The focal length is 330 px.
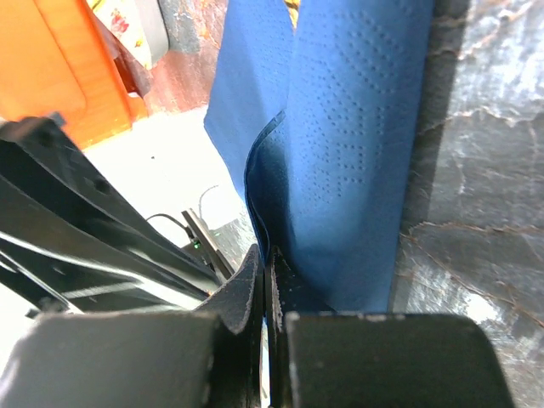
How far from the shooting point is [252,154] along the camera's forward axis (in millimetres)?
127

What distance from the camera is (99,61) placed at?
0.384 metres

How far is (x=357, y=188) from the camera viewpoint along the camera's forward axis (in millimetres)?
85

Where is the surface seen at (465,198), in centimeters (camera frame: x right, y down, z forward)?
(4.3, -0.1, 7.3)

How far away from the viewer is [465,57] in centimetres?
6.0

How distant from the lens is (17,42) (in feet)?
1.089

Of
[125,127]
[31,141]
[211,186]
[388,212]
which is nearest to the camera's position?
[388,212]

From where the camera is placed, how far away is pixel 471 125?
0.212ft

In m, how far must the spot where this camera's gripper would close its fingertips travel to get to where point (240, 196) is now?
0.082

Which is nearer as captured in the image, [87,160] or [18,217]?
[18,217]

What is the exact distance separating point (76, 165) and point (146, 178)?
643mm

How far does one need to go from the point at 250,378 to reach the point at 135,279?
0.389 ft

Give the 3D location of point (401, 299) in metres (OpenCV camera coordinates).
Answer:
(0.046, 0.033, 0.115)

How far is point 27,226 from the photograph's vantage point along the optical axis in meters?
0.142

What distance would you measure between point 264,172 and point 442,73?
0.245 ft

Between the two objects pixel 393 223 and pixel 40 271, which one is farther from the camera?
pixel 40 271

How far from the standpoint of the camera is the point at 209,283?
174 millimetres

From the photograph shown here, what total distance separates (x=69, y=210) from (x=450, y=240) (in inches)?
6.51

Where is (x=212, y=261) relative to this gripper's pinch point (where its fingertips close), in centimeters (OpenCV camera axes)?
(-8.4, 6.4, 34.8)

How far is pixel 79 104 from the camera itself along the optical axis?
1.294ft

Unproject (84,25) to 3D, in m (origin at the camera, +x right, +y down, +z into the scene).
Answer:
(-0.203, -0.196, 0.359)

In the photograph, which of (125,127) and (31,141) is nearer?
(31,141)

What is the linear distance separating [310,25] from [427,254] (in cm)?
6.7

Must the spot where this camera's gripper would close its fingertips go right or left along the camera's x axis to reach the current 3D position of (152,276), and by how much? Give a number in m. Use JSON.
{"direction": "left", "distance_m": 0.055}

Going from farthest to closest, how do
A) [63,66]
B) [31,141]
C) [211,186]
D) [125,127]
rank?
[125,127]
[63,66]
[211,186]
[31,141]

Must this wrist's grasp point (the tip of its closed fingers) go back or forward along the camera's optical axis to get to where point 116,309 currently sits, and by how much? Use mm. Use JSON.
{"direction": "forward", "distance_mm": 42}

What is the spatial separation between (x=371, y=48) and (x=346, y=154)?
0.025 m
